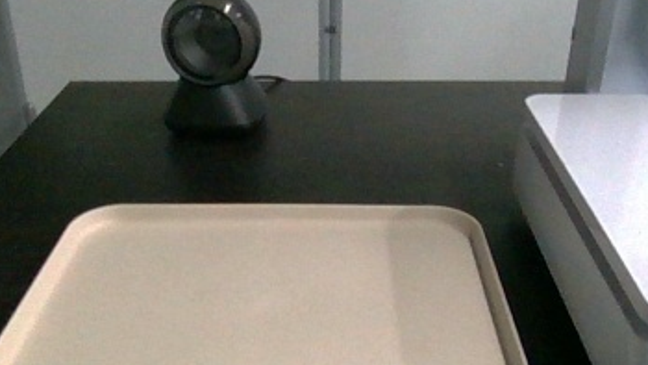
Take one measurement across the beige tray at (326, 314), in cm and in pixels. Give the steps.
Real size ≈ 30.5 cm
Edges: (13, 314), (508, 314)
Apparent size = 508 - 13 = 495 px
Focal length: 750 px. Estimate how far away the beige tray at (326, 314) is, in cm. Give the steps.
Distance = focal length × real size / apparent size = 750 × 30.5 / 495 = 46.2 cm
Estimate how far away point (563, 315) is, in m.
0.47
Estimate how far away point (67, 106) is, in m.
0.79
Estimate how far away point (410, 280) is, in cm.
50.6
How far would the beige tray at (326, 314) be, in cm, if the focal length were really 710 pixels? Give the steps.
Distance = focal length × real size / apparent size = 710 × 30.5 / 495 = 43.7 cm
